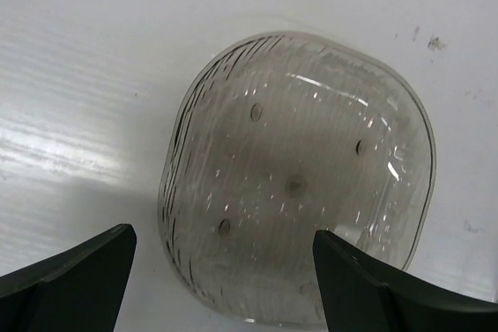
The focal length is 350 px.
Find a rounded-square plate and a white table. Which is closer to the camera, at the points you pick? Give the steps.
Rounded-square plate: pixel (298, 175), depth ≈ 19.1 cm
White table: pixel (60, 87), depth ≈ 15.8 cm
Comparison: 15.8 < 19.1
Closer to the camera: white table
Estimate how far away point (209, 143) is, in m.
0.18
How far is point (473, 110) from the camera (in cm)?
21.7
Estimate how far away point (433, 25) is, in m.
0.20
